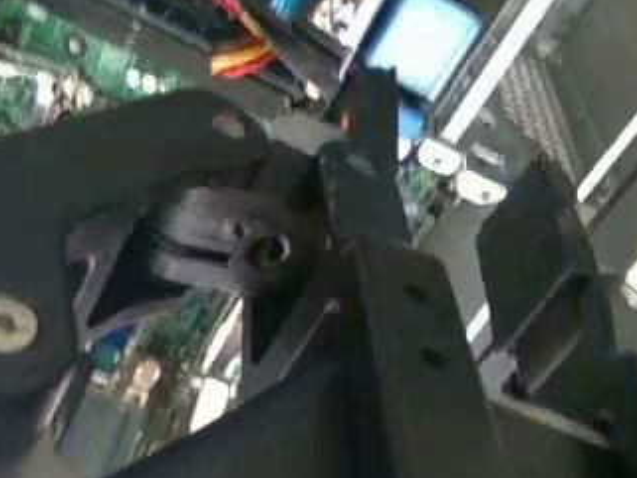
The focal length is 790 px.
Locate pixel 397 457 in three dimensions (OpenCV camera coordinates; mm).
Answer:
(7, 18, 66)

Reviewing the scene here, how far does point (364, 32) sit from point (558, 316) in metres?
0.12

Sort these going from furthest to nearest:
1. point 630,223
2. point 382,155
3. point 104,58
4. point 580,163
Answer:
point 104,58 → point 580,163 → point 630,223 → point 382,155

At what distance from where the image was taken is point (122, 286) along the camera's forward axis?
4.03 inches

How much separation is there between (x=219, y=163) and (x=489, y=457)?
0.171 feet

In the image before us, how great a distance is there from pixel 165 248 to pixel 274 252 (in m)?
0.01

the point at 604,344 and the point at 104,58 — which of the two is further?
the point at 104,58

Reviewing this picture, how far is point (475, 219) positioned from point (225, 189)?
26.7cm

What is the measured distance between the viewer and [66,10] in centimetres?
35.7

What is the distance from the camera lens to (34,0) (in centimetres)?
35.7

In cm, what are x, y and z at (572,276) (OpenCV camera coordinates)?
(3.9, 0.6, 11.9)

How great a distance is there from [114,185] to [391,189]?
0.04 m

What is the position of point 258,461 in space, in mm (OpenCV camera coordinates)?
(-5, 19, 70)

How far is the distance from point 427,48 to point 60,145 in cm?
13.9

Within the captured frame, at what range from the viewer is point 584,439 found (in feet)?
0.29

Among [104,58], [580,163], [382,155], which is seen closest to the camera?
[382,155]

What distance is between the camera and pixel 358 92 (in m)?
0.14

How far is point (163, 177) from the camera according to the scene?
94mm

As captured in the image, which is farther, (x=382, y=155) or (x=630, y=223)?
(x=630, y=223)

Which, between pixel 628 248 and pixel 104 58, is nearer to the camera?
pixel 628 248

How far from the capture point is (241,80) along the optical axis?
0.37 metres

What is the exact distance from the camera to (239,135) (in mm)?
110

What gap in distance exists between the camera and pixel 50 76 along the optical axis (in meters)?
0.38
